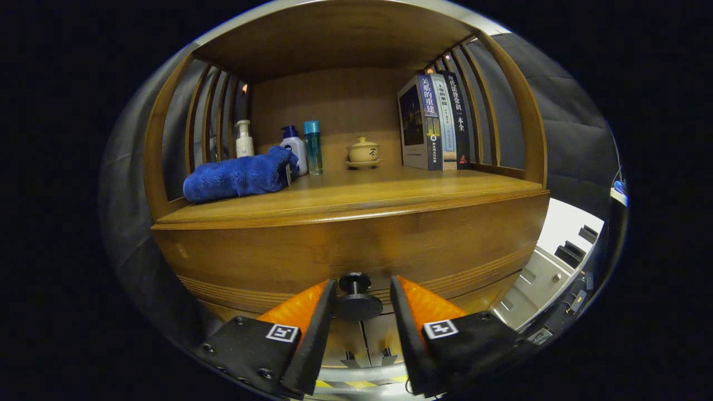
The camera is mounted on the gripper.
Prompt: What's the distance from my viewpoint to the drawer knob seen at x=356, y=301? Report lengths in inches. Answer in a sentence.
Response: The camera is 4.6 inches from the drawer knob seen at x=356, y=301.

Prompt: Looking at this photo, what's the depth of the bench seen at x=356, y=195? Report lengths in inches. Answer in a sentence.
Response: It's roughly 6.5 inches from the lens.

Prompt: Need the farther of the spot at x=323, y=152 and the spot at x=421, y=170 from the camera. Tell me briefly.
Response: Probably the spot at x=323, y=152.

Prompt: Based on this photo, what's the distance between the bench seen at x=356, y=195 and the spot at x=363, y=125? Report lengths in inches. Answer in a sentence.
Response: I get 13.9 inches.

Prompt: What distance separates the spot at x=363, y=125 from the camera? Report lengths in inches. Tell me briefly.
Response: Somewhere near 17.0 inches.

